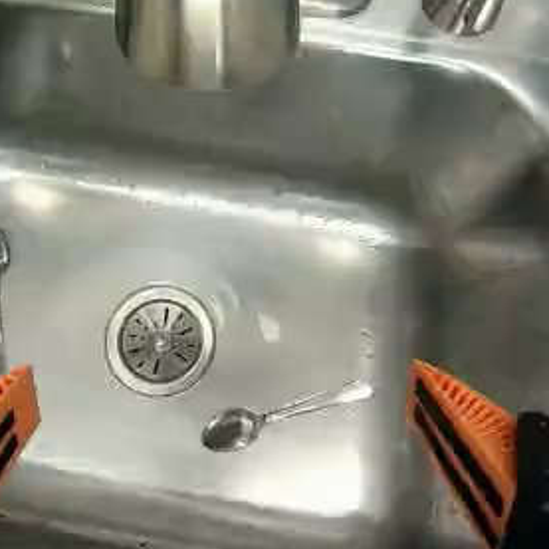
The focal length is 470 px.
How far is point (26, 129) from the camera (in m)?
0.486
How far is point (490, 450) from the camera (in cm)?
12.8
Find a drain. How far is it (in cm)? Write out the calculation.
Position in the image: (157, 328)
Endpoints: (159, 286), (159, 395)
Size in the image = 395 − 286 = 109 px
Actual size ≈ 11.2 cm
Distance from the camera = focal length × actual size / size in the image = 470 × 11.2 / 109 = 48.3 cm
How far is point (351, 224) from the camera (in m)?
0.504
